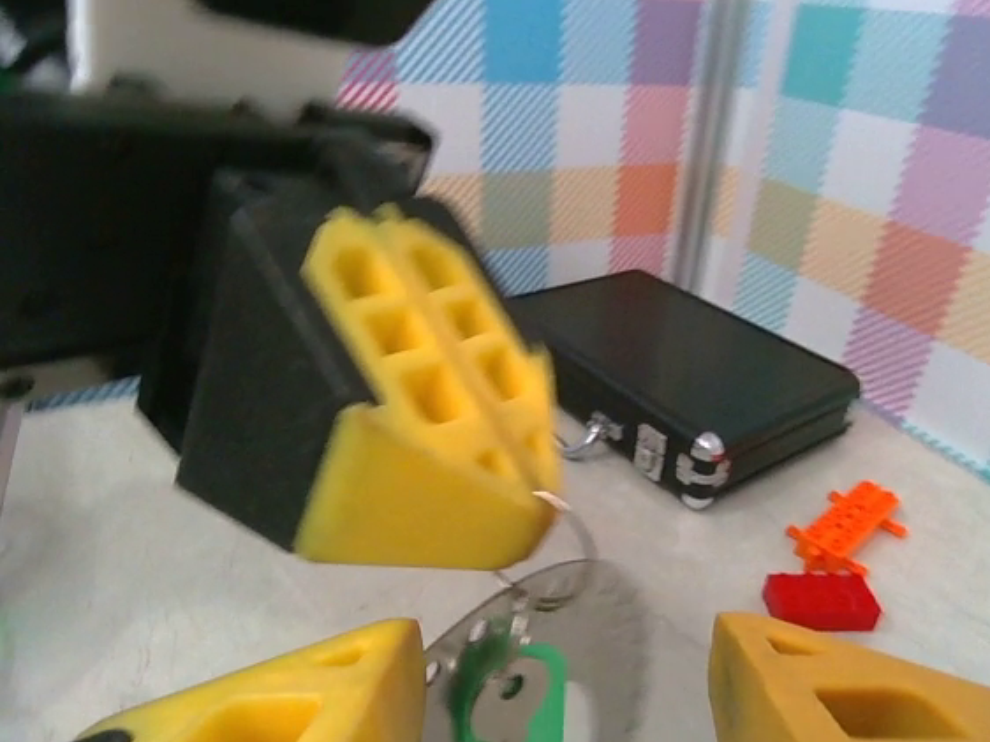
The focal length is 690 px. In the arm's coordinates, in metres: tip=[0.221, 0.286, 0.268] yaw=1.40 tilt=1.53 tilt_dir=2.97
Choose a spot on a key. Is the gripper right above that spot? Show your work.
Key: at (534, 705)
Going straight down, the gripper lands: below the image
Error right in the image ≈ -0.003 m
Error up in the image ≈ 0.016 m
Image right, in the arm's axes = (cos(yaw), sin(yaw)) = (cos(1.40), sin(1.40)) = (0.170, 0.985)
Image up, in the arm's axes = (-sin(yaw), cos(yaw)) = (-0.985, 0.170)
Move = error right · image right + error up · image up = -0.003 · (0.170, 0.985) + 0.016 · (-0.985, 0.170) = (-0.016, 0.000) m
New position = tip + move = (0.221, 0.286) + (-0.016, 0.000) = (0.205, 0.286) m
Length of the move = √((-0.016)² + 0.000²) = 0.016 m
Lined up (within 0.02 m)? 0.016 < 0.02, so yes
